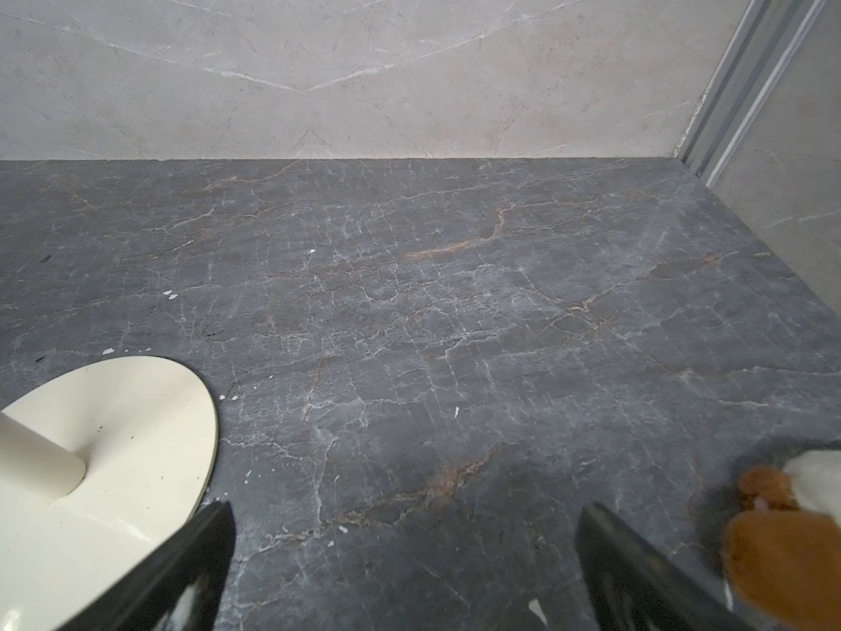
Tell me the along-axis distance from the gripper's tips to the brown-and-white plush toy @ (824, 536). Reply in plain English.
Roughly 24 millimeters ahead of the tips.

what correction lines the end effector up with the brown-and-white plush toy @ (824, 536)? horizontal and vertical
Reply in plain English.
Slide 156 millimeters right and 41 millimeters down.

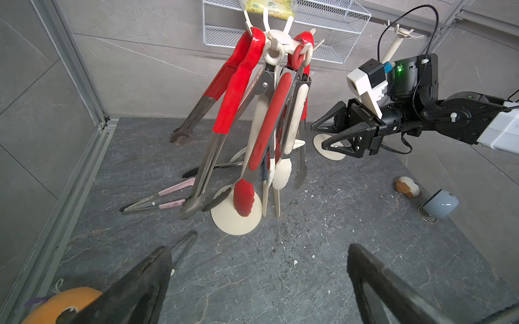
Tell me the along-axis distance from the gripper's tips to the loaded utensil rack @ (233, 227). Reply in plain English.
Roughly 268 millimeters ahead of the tips.

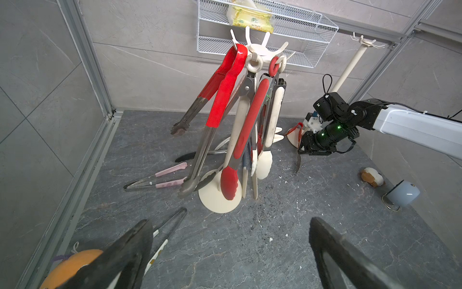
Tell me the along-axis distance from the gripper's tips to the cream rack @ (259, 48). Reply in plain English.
Roughly 195 millimeters ahead of the tips.

